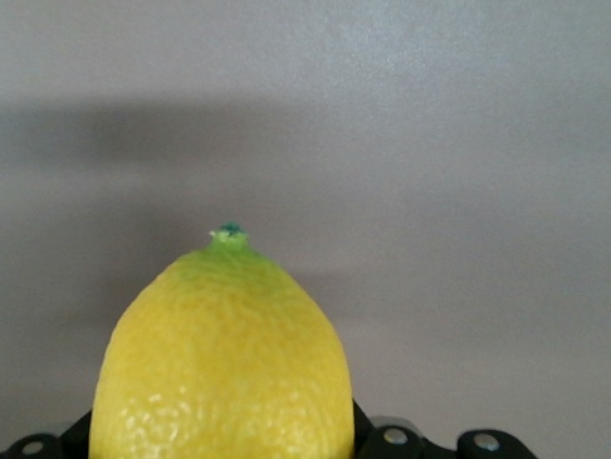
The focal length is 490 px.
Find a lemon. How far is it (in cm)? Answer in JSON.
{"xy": [224, 403], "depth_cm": 9.0}
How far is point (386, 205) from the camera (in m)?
0.239
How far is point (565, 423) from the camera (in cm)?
26.9
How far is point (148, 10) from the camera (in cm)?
21.8
